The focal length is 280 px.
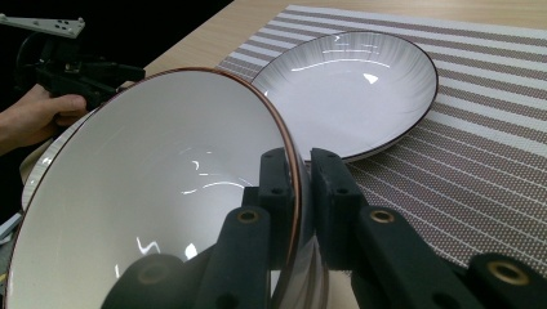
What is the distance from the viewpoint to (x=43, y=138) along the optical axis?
0.406 m

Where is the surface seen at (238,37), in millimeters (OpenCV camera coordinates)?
(-58, -191, 462)

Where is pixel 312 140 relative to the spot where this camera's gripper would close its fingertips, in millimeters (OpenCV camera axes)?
(29, -18, 152)

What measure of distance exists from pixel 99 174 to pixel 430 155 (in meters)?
0.244

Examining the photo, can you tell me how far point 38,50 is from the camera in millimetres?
363

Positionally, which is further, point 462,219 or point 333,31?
point 333,31

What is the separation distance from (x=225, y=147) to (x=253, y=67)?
241 millimetres

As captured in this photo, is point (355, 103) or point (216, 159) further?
point (355, 103)

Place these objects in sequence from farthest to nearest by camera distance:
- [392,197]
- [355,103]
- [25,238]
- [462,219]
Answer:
[355,103] > [392,197] > [462,219] > [25,238]

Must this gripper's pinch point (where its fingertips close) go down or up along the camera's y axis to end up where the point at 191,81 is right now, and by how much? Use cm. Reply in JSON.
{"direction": "up", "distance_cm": 5.1}

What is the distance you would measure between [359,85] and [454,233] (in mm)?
169

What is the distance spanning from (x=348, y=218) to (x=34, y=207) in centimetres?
18.6

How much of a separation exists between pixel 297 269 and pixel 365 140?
187mm

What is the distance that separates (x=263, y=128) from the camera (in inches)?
5.87

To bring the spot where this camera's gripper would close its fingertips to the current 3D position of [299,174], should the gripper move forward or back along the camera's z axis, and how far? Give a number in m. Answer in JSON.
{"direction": "back", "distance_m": 0.021}

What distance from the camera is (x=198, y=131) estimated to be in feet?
0.601

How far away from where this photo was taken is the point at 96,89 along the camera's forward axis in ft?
1.231

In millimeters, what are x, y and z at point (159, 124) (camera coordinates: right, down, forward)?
(-76, -20, 187)

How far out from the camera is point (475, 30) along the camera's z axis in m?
0.298

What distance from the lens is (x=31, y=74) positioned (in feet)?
1.236

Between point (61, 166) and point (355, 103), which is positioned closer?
point (61, 166)

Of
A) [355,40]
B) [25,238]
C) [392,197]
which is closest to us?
[25,238]

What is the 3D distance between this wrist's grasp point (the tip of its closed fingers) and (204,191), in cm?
9.3

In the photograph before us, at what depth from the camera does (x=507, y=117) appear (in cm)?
22.3

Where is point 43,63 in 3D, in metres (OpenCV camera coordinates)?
(-0.298, -0.117, 0.361)

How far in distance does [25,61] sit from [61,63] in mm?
40

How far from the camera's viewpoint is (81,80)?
0.375m
